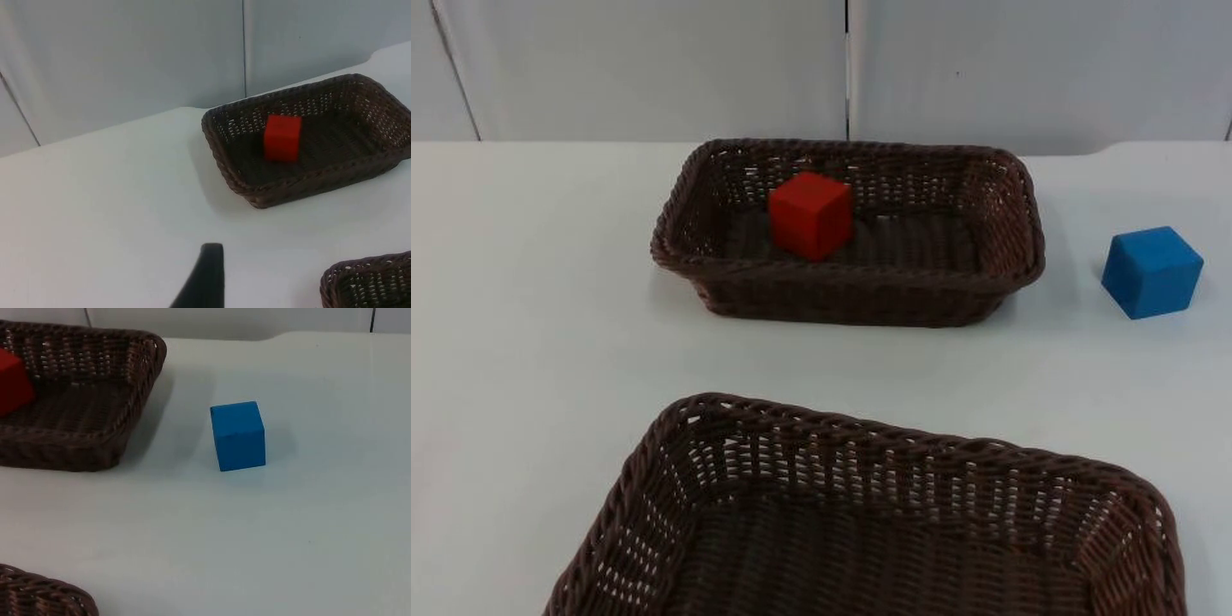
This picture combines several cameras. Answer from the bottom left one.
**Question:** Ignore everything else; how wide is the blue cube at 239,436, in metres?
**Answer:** 0.051 metres or so.

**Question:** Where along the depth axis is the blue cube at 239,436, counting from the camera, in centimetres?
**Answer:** Maybe 51.4 centimetres.

